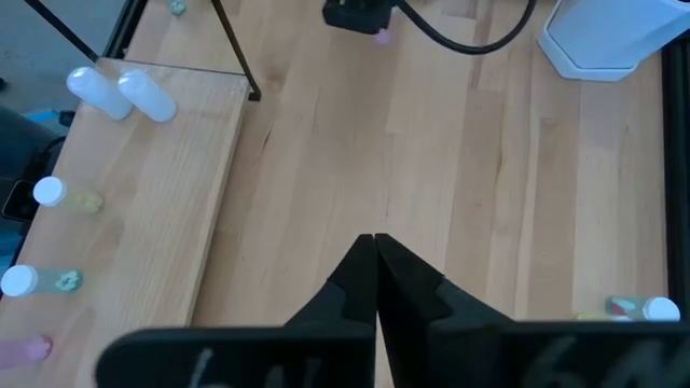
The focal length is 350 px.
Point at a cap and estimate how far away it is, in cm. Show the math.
Pixel: (19, 278)
Edges: (19, 265), (19, 295)
Size in the image = 295 - 265 = 30 px
Actual size ≈ 2.6 cm
Depth = focal length · actual size / size in the image = 350 · 2.6 / 30 = 30.3 cm
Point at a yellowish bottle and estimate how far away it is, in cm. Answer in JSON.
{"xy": [56, 194], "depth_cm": 32.2}
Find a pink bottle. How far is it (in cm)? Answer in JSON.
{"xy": [23, 351], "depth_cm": 32.0}
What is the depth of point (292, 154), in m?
0.437
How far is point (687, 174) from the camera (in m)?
0.394
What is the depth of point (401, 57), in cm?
46.5
